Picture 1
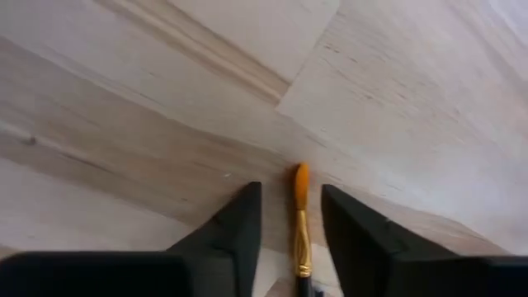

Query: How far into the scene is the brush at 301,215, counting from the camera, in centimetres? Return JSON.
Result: {"answer_cm": 12.0}
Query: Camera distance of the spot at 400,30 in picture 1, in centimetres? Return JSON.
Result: {"answer_cm": 10.2}
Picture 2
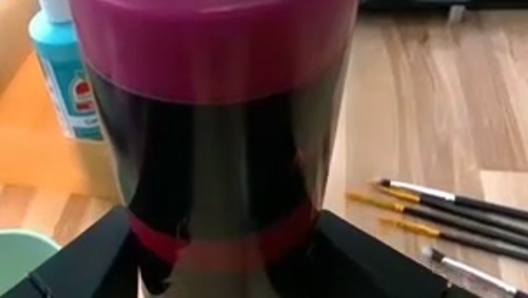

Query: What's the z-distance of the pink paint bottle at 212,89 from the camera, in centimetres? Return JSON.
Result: {"answer_cm": 6.0}
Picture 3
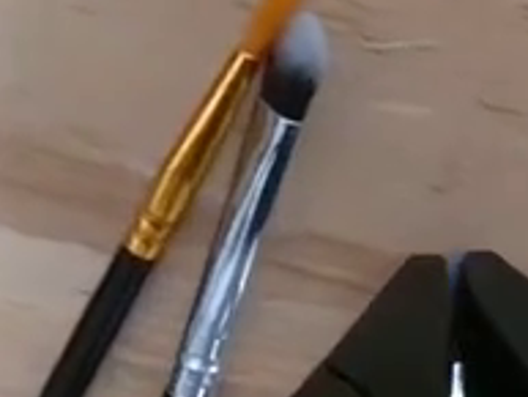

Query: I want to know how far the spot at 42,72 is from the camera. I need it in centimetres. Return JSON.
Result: {"answer_cm": 10.8}
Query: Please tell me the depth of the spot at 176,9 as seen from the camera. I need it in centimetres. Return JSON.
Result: {"answer_cm": 10.2}
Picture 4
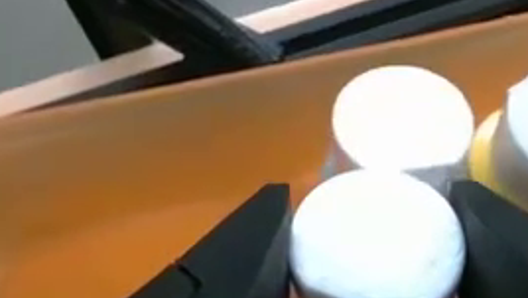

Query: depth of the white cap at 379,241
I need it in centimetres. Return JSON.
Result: {"answer_cm": 9.3}
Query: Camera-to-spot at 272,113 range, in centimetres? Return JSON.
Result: {"answer_cm": 18.9}
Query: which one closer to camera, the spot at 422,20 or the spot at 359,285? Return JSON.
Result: {"answer": "spot at 359,285"}
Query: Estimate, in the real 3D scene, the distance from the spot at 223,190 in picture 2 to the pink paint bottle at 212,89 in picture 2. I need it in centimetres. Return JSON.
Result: {"answer_cm": 1.6}
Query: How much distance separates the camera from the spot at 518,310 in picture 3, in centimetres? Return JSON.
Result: {"answer_cm": 8.6}
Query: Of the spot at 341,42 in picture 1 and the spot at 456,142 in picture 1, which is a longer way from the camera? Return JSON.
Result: {"answer": "spot at 456,142 in picture 1"}
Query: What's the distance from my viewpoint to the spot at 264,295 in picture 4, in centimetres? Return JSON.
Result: {"answer_cm": 7.9}
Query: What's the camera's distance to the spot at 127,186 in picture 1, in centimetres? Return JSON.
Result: {"answer_cm": 10.0}
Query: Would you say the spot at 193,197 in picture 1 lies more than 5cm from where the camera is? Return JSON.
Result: {"answer": true}
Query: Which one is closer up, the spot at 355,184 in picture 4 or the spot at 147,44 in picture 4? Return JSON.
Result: {"answer": "spot at 355,184 in picture 4"}
